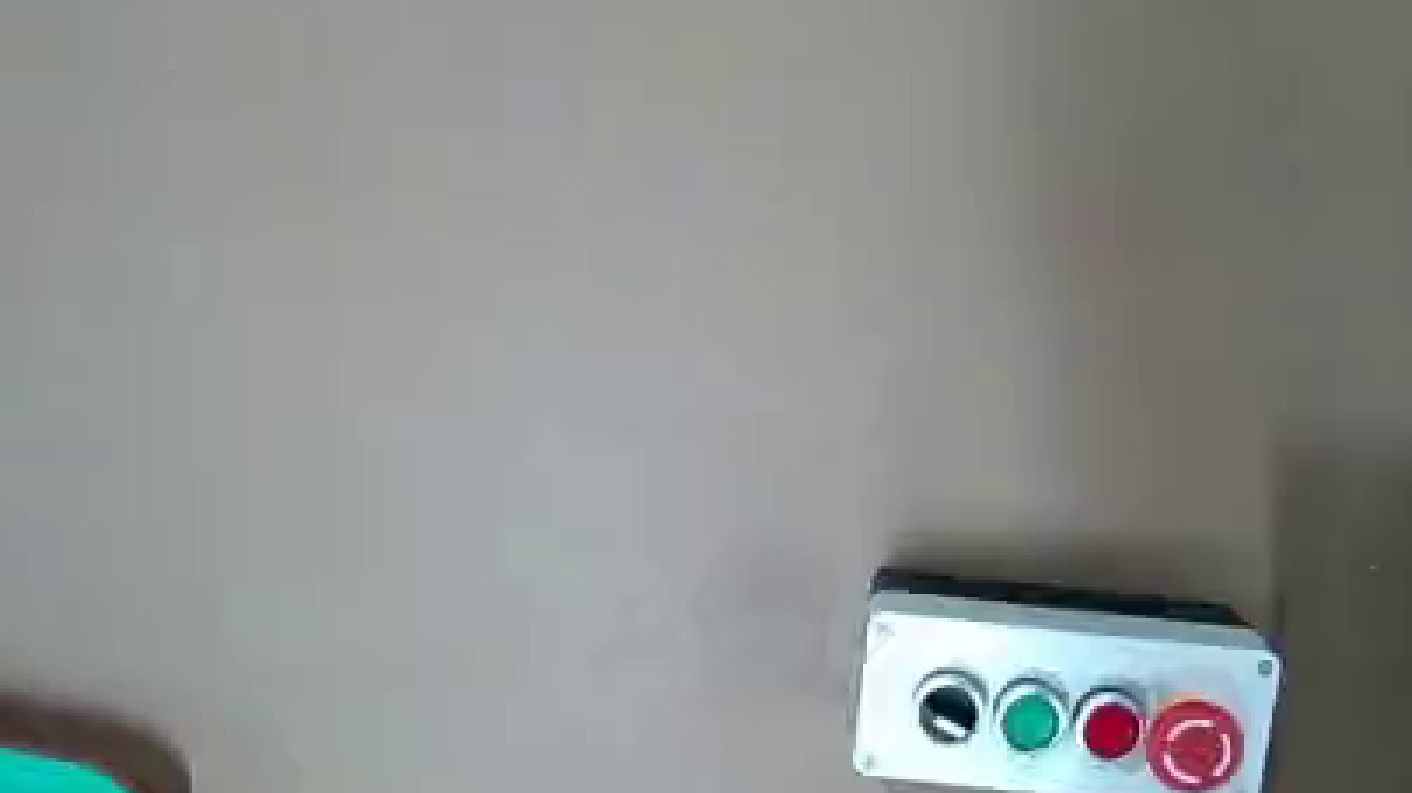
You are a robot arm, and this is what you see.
Query: From the control box at (990, 682) to the small red button at (1193, 745): what is the 3D move in camera-relative left/right, up/down and forward/back? Report lengths in inches.
Result: right by 3.2; down by 0.9; back by 0.5
Query: if the fingers only open to 0.8 inches, is the small red button narrow enough for them?
Result: no
